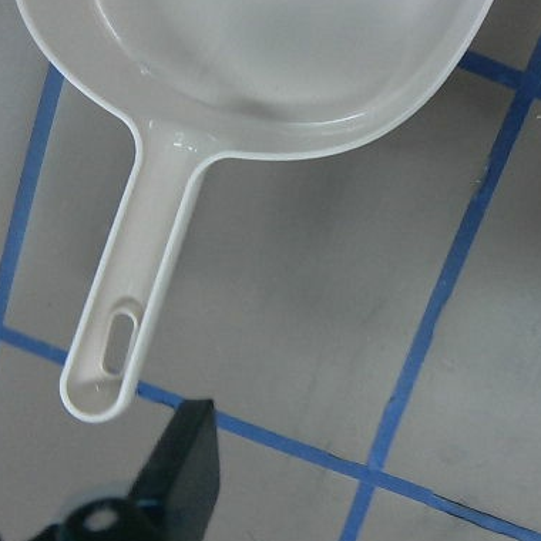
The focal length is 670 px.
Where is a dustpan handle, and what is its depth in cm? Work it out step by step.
Pixel: (94, 363)
Edges: (93, 422), (179, 131)
Size in pixels = sqrt((179 - 93)^2 + (422 - 131)^2) = 303 px
True size ≈ 13.2 cm
Distance = focal length * true size / size in pixels = 670 * 13.2 / 303 = 29.2 cm
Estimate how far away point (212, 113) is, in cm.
34.8
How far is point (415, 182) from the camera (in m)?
0.353
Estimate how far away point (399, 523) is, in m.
0.395
